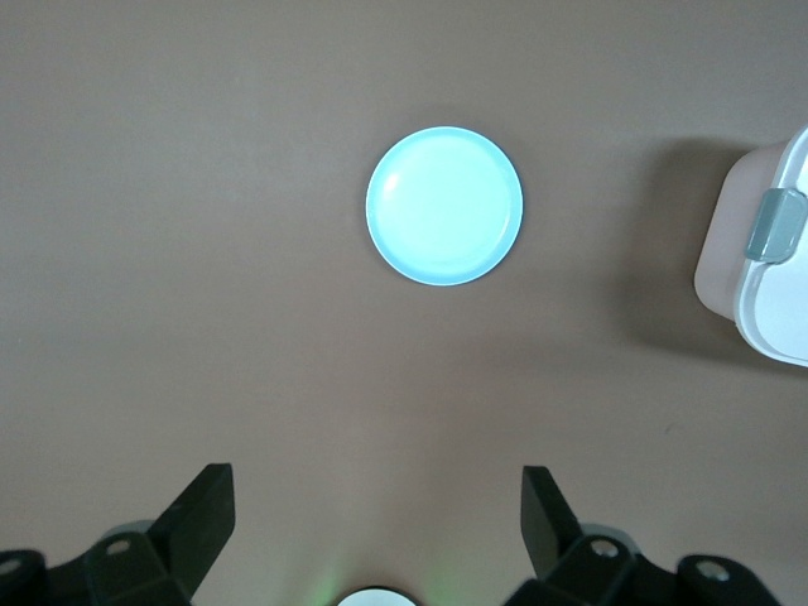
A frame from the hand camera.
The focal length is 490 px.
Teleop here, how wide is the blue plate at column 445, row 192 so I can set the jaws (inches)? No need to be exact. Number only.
7
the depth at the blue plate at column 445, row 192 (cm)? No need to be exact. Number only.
59
